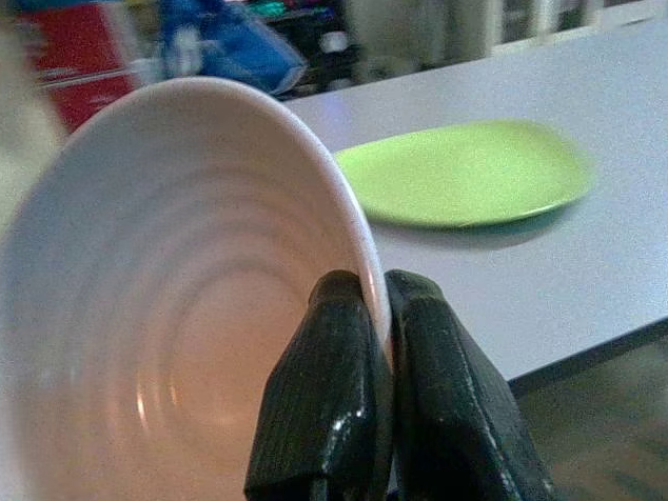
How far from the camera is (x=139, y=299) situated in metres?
0.155

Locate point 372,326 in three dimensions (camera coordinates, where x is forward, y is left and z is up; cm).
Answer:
(7.2, -0.6, -1.3)

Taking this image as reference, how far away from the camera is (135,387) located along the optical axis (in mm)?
152

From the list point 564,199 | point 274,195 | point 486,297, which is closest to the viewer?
point 274,195

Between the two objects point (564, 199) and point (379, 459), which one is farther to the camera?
point (564, 199)

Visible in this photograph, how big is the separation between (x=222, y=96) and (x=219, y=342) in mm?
82

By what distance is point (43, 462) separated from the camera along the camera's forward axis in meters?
0.137

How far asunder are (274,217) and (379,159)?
0.329 meters

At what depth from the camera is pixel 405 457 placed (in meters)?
0.063

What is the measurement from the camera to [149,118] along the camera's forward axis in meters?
0.122

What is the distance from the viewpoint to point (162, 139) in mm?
129

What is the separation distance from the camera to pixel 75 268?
0.490 feet

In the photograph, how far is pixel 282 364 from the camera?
0.066 m

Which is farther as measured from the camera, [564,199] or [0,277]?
[564,199]

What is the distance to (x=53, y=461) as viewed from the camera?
138mm

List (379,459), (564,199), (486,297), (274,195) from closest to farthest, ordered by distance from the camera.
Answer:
(379,459) < (274,195) < (486,297) < (564,199)

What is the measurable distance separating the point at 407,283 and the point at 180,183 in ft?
0.303

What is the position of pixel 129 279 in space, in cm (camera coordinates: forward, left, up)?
(15.4, 7.4, -1.1)

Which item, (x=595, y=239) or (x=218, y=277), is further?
(x=595, y=239)

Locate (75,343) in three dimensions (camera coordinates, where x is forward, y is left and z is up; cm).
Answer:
(15.1, 9.1, -3.3)

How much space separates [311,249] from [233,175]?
34 millimetres

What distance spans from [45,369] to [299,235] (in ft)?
0.333

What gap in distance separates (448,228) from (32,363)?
276 millimetres
